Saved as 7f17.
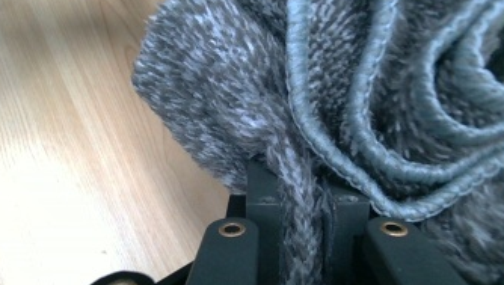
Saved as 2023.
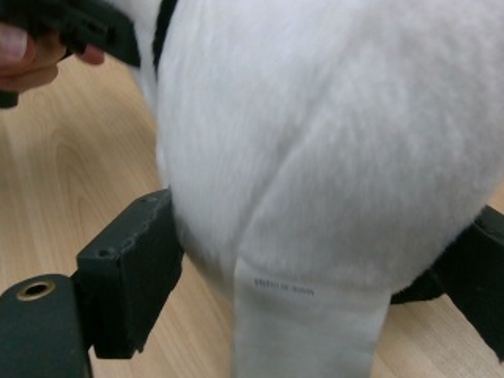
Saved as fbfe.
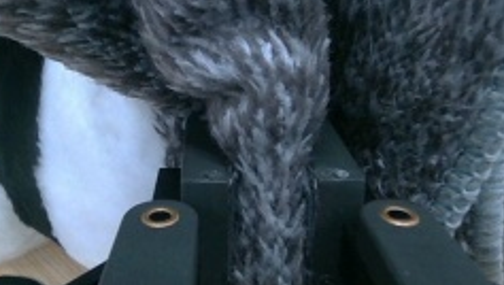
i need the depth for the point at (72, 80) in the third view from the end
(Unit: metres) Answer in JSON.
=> {"answer_m": 0.220}
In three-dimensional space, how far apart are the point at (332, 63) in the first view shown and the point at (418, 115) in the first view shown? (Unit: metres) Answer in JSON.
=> {"answer_m": 0.026}
